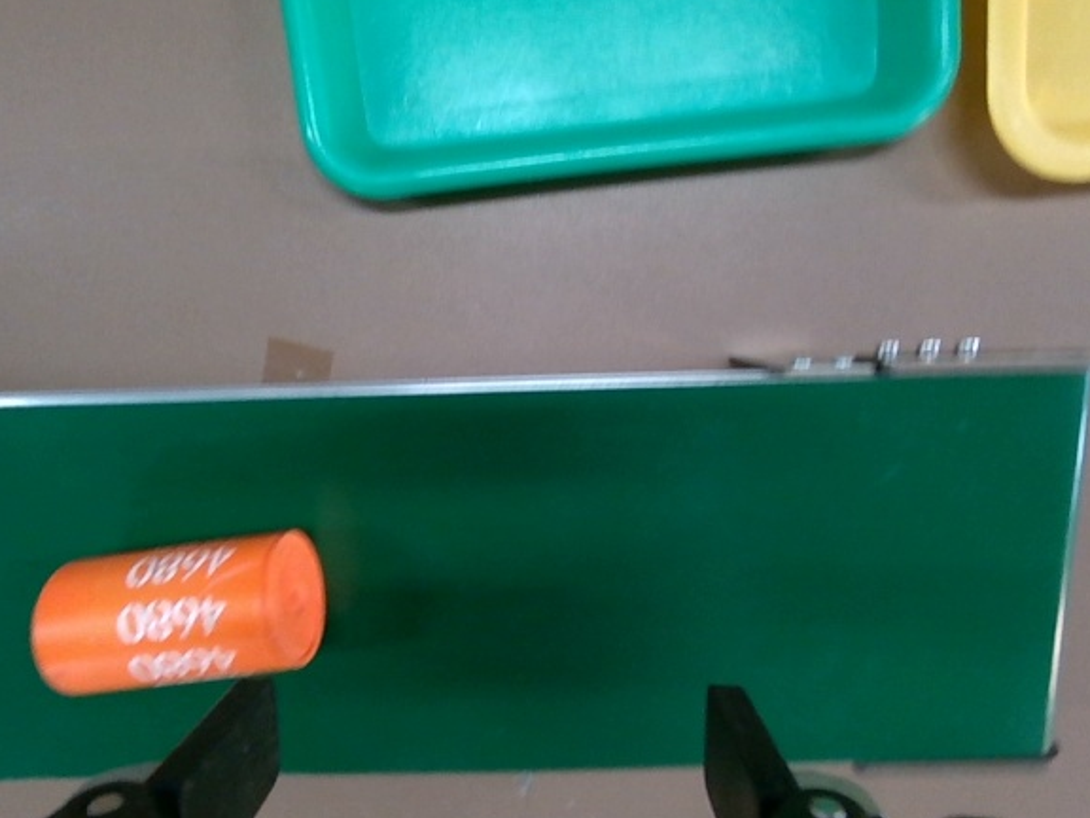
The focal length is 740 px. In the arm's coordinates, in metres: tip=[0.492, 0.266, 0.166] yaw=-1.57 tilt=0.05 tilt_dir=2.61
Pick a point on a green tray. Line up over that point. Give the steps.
Green tray: at (451, 84)
Going straight down, the gripper lands at: (519, 559)
Offset right in the image ≈ -0.028 m
Offset up in the image ≈ 0.182 m
Image right, in the arm's axes = (cos(yaw), sin(yaw)) = (cos(-1.57), sin(-1.57)) = (0.001, -1.000)
Image up, in the arm's axes = (-sin(yaw), cos(yaw)) = (1.000, 0.001)
Move = offset right · image right + offset up · image up = -0.028 · (0.001, -1.000) + 0.182 · (1.000, 0.001) = (0.182, 0.028) m
New position = tip + move = (0.492, 0.266) + (0.182, 0.028) = (0.674, 0.294) m
Length of the move = √(0.182² + 0.028²) = 0.184 m
Lined up already (within 0.02 m)? 0.184 ≥ 0.02, so no
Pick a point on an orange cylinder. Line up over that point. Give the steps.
Orange cylinder: at (214, 608)
Going straight down, the gripper lands at: (519, 559)
Offset right in the image ≈ -0.094 m
Offset up in the image ≈ -0.002 m
Image right, in the arm's axes = (cos(yaw), sin(yaw)) = (cos(-1.57), sin(-1.57)) = (0.001, -1.000)
Image up, in the arm's axes = (-sin(yaw), cos(yaw)) = (1.000, 0.001)
Move = offset right · image right + offset up · image up = -0.094 · (0.001, -1.000) + (-0.002) · (1.000, 0.001) = (-0.002, 0.094) m
New position = tip + move = (0.492, 0.266) + (-0.002, 0.094) = (0.490, 0.360) m
Length of the move = √((-0.002)² + 0.094²) = 0.094 m
Lined up already (within 0.02 m)? 0.094 ≥ 0.02, so no
